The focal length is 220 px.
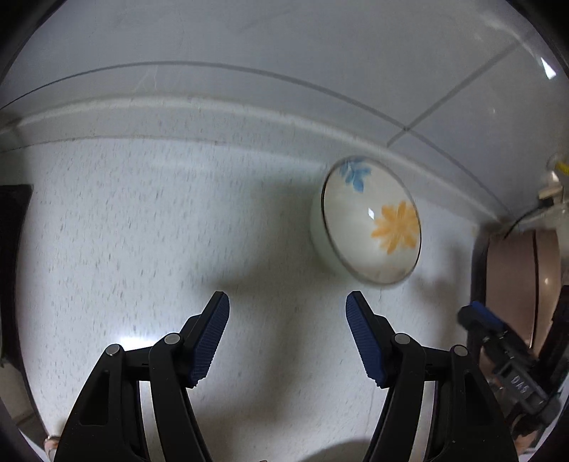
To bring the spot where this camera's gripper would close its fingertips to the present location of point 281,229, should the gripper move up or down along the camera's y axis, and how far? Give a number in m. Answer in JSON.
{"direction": "up", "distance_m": 0.046}

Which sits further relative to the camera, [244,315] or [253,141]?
[253,141]

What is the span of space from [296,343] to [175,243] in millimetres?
150

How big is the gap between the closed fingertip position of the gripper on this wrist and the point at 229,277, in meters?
0.08

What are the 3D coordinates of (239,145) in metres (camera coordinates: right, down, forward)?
(-0.050, -0.104, 0.223)

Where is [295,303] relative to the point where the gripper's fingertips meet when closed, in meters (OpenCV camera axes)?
(0.010, 0.027, 0.078)

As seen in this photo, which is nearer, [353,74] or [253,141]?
[353,74]

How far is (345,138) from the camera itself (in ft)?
0.77

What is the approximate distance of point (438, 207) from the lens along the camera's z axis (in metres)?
0.33

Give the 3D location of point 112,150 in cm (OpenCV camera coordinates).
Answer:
(-19.2, -10.0, 17.3)

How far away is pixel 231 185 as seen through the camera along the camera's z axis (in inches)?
8.29

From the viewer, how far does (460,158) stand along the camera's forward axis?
0.23 meters

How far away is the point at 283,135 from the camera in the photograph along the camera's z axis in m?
0.23

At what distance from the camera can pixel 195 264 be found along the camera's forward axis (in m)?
0.18

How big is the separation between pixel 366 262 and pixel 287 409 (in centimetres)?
18.4

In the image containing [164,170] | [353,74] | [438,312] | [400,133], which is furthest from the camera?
[438,312]

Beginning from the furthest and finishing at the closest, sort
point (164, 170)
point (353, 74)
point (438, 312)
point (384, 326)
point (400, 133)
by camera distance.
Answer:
point (438, 312)
point (400, 133)
point (164, 170)
point (353, 74)
point (384, 326)

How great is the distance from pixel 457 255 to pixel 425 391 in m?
0.26

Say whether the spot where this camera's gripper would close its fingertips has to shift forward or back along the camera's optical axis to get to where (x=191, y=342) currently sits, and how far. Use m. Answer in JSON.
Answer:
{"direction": "back", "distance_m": 0.059}

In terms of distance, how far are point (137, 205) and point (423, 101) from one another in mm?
310

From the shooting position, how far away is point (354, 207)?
23.5cm

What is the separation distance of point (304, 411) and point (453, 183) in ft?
1.35

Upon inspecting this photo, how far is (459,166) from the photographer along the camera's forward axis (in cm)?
25.0

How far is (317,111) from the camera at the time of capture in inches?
8.11

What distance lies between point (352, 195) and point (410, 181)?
14.8 centimetres

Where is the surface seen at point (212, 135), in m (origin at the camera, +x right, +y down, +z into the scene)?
(-0.080, -0.115, 0.213)

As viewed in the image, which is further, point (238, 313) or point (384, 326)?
point (238, 313)
